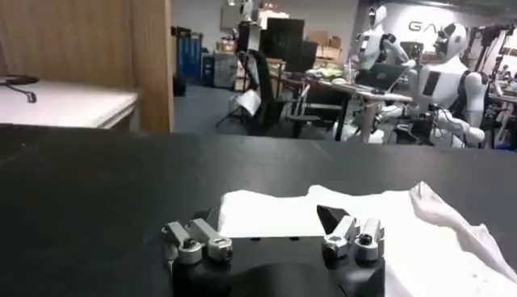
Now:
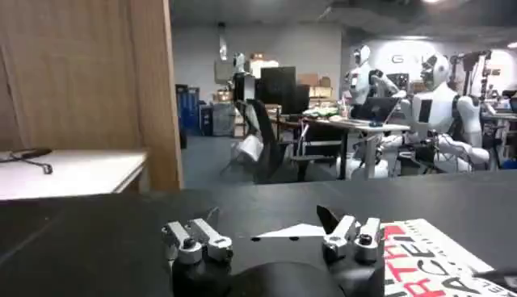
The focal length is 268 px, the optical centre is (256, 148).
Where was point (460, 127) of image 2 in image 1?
[463, 106]
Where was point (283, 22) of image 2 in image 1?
out of view
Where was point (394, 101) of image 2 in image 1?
[402, 69]
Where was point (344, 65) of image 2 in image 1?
[357, 26]
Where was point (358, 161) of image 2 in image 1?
[354, 128]
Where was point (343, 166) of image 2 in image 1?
[340, 131]
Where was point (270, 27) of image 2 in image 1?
out of view
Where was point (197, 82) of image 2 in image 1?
[201, 28]
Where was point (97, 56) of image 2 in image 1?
out of view
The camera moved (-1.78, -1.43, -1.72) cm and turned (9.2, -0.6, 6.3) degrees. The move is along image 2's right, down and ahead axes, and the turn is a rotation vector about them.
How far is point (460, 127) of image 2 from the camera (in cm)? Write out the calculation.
In image 1: (463, 106)
Lens distortion: small
Without the rotation = (463, 106) rotated by (-9.2, 0.6, -6.3) degrees = (460, 127)
Disparity in x = 460 − 460 = 0 px, too small to triangulate
Estimated depth ≈ 184.7 cm
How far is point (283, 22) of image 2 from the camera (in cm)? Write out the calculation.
In image 1: out of view, so can't triangulate
Estimated depth ≈ 658.1 cm
